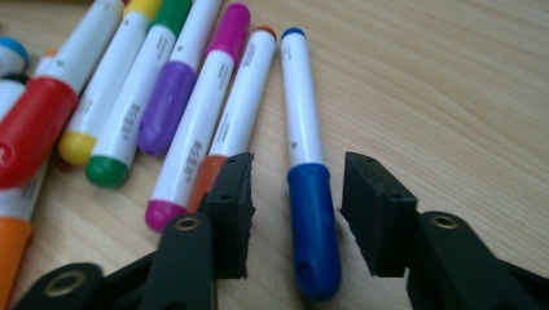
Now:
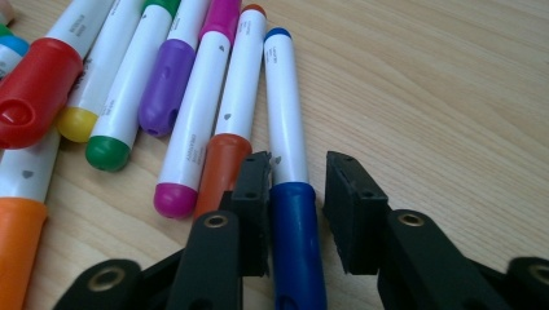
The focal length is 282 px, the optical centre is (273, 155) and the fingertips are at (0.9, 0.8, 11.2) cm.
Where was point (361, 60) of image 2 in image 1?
[413, 87]
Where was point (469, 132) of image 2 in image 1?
[530, 168]
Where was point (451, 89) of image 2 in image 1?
[509, 121]
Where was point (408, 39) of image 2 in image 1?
[461, 67]
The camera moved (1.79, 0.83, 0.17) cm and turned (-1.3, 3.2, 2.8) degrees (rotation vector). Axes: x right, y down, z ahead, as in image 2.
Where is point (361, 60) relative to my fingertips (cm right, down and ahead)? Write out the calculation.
In image 1: (413, 87)
Lens distortion: small
Without the rotation = (413, 87) rotated by (1.3, -3.2, -2.8) degrees = (391, 76)
Shift in x = 391 − 361 = 30 px
Pixels from centre = 391 − 273 = 118 px
Depth = (focal length × move right − pixels from centre × move ahead) / shift = (282 × 1.79 − 118 × 0.17) / 30 = (504.78 − 20.06) / 30 = 484.72 / 30 = 16.2 cm
Right of the camera = (x − centre x) × depth / focal length = (361 − 273) × 16.2 / 282 = 5.1 cm
Down from the camera = (y − centre y) × depth / focal length = (60 − 155) × 16.2 / 282 = -5.5 cm
From the fingertips = (right, down, depth) − fingertips = (5.1, -5.5, 16.2) − (0.9, 0.8, 11.2) = (4.2, -6.3, 5.0) cm
Between the fingers? no
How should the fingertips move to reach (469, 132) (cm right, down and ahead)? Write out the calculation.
In image 1: (530, 168)
Lens distortion: small
Without the rotation = (530, 168) rotated by (1.3, -3.2, -2.8) degrees = (503, 150)
Shift in x = 503 − 469 = 34 px
Pixels from centre = 503 − 273 = 230 px
Depth = (focal length × move right − pixels from centre × move ahead) / shift = (282 × 1.79 − 230 × 0.17) / 34 = (504.78 − 39.1) / 34 = 465.68 / 34 = 13.7 cm
Right of the camera = (x − centre x) × depth / focal length = (469 − 273) × 13.7 / 282 = 9.5 cm
Down from the camera = (y − centre y) × depth / focal length = (132 − 155) × 13.7 / 282 = -1.1 cm
From the fingertips = (right, down, depth) − fingertips = (9.5, -1.1, 13.7) − (0.9, 0.8, 11.2) = (8.6, -1.9, 2.5) cm
Between the fingers? no
